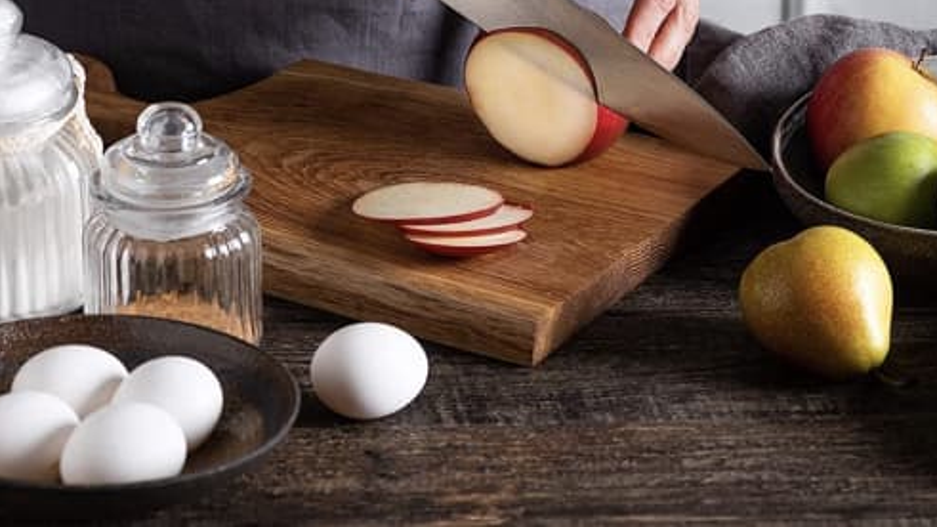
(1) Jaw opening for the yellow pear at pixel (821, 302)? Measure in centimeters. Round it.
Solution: Just about 7 cm.
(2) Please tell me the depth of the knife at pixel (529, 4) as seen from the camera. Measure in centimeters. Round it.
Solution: 149 cm, roughly.
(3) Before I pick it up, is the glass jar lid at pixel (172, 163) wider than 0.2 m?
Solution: No
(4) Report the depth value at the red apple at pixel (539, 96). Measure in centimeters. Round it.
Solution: 147 cm, roughly.
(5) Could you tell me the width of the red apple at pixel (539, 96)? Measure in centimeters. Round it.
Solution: About 6 cm, judging by the image.
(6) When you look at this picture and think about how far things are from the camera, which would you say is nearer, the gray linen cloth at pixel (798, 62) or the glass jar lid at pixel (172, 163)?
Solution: The glass jar lid, by the look of it.
